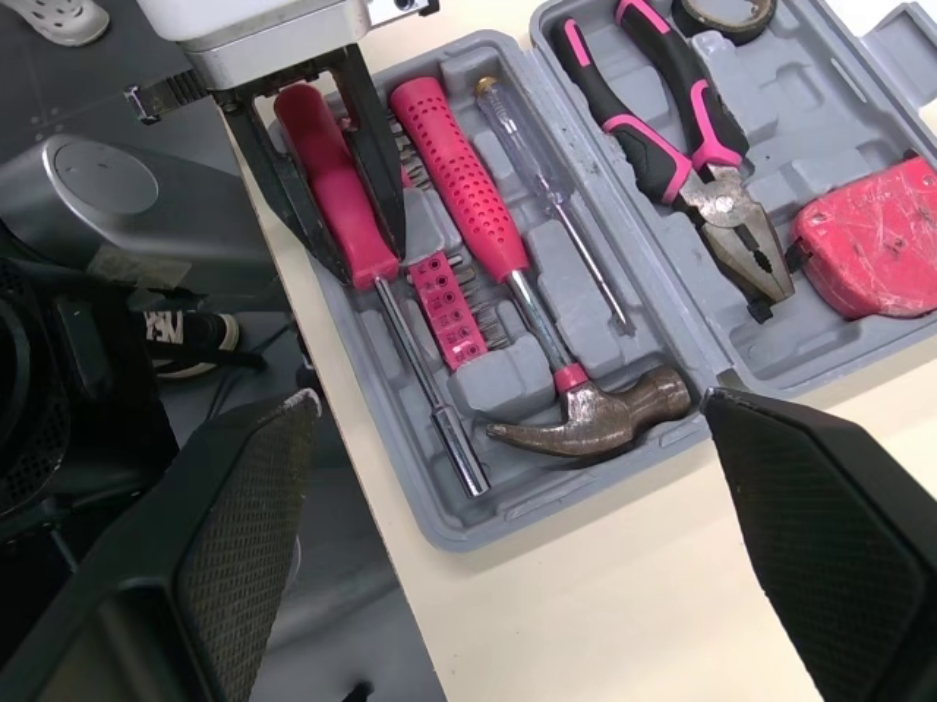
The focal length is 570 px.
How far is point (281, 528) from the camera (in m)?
0.083
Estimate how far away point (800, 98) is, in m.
0.247
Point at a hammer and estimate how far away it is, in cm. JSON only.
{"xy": [600, 424], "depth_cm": 21.0}
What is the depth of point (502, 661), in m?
0.208
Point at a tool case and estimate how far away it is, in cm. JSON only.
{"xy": [824, 101], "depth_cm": 24.5}
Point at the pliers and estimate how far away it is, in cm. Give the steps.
Pixel: (700, 186)
Edge pixels: (637, 186), (736, 123)
Span in pixels = √((736 − 637)² + (186 − 123)²) = 117 px
True span ≈ 5.0 cm
Distance from the camera = focal length × true span ÷ span in pixels = 570 × 5.0 ÷ 117 = 24.4 cm
